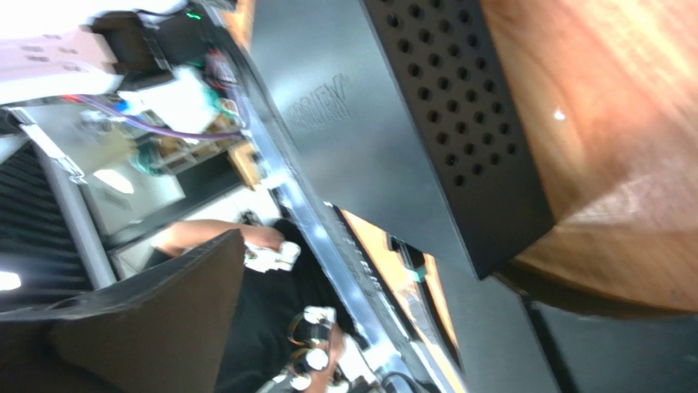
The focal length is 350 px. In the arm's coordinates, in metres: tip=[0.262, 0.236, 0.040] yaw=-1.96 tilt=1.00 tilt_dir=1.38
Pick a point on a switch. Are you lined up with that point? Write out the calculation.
Switch: at (459, 140)
Going straight down, the gripper lands at: (410, 194)
Gap right in the picture: about 0.025 m
Gap up in the picture: about 0.078 m
Picture right, in the arm's axes = (cos(yaw), sin(yaw)) = (cos(-1.96), sin(-1.96)) = (-0.379, -0.925)
Picture up, in the arm's axes = (-sin(yaw), cos(yaw)) = (0.925, -0.379)
Move = gap right * picture right + gap up * picture up = 0.025 * (-0.379, -0.925) + 0.078 * (0.925, -0.379) = (0.063, -0.053) m
New position = tip + move = (0.262, 0.236) + (0.063, -0.053) = (0.325, 0.183) m
Distance to move = sqrt(0.063^2 + (-0.053)^2) = 0.082 m
Lined up (within 0.02 m)? 0.082 >= 0.02, so no
